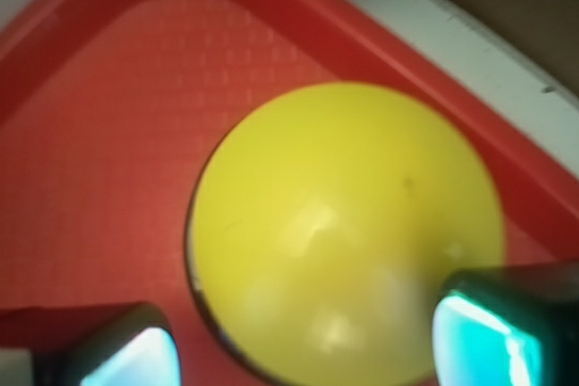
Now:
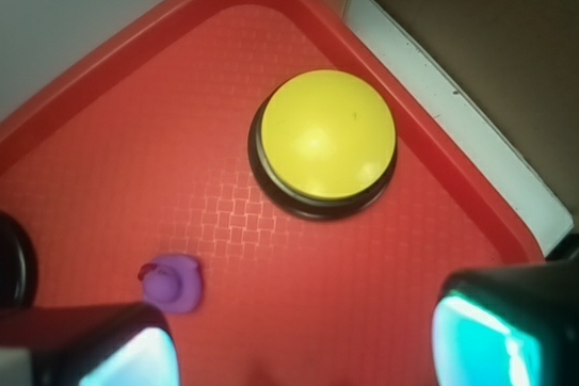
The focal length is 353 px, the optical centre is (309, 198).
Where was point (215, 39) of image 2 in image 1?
[117, 62]
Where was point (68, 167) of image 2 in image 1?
out of view
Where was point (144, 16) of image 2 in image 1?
out of view
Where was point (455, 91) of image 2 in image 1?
[546, 87]
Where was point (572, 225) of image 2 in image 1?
out of view
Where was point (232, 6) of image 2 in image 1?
[143, 2]
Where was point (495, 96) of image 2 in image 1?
out of view
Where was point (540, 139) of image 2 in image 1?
out of view
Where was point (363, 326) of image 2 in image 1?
out of view
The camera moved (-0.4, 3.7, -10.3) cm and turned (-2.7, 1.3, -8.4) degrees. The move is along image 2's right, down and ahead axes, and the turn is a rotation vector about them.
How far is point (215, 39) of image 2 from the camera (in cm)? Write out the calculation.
In image 1: (117, 62)
Lens distortion: too large to triangulate
Depth by eye ~ 22.2 cm
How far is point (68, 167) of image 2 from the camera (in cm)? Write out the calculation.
In image 1: out of view, so can't triangulate
Depth by eye ~ 20.3 cm
